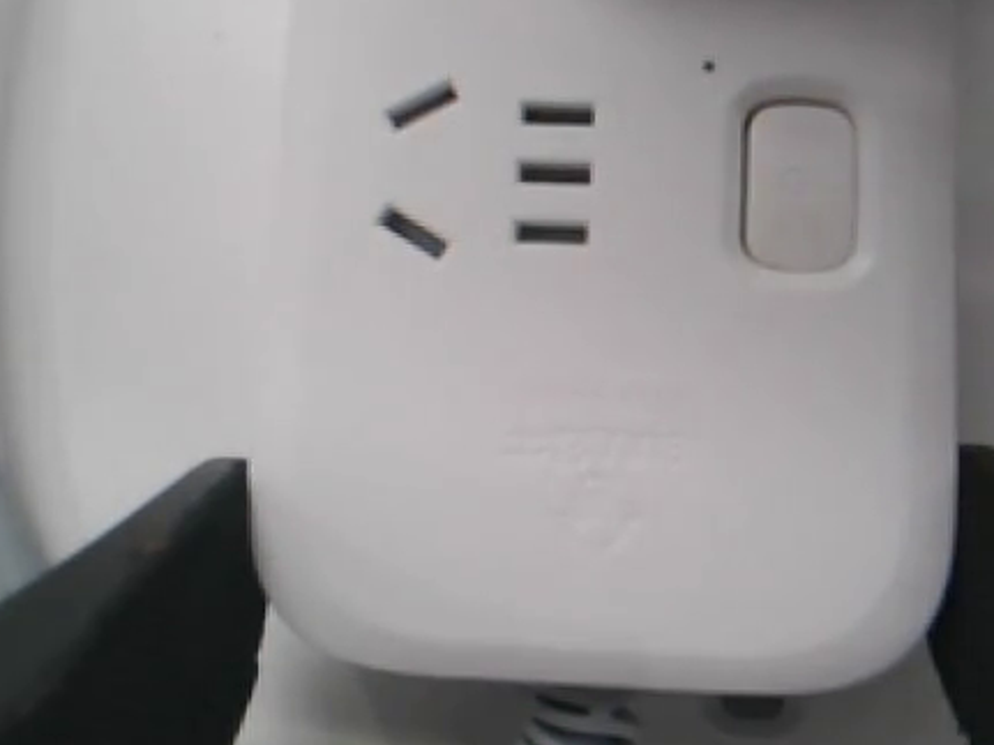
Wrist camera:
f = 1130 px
Suppose the switch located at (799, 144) stays put and the power strip is blown toward it. Would the power strip drift to the right in the photo? Answer in JSON.
=> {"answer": "yes"}
Discarding the one that sits lower in the picture, which of the power strip or the switch is kept? Answer in JSON.
=> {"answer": "the switch"}
Is the switch most distant from the right or left edge of the photo? Answer in JSON.
=> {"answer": "left"}
